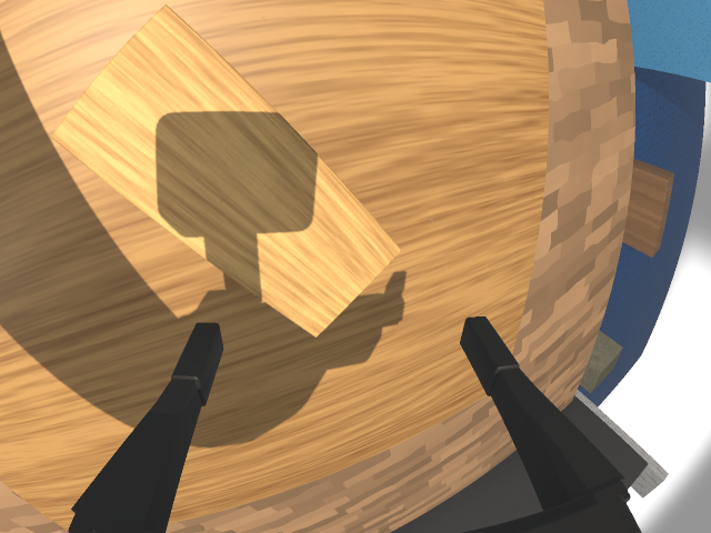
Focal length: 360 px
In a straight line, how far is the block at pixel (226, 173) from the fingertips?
2.6in
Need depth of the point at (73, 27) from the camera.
3.6in
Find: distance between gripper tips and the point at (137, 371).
4.6in
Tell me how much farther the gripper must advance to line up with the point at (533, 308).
5.5in
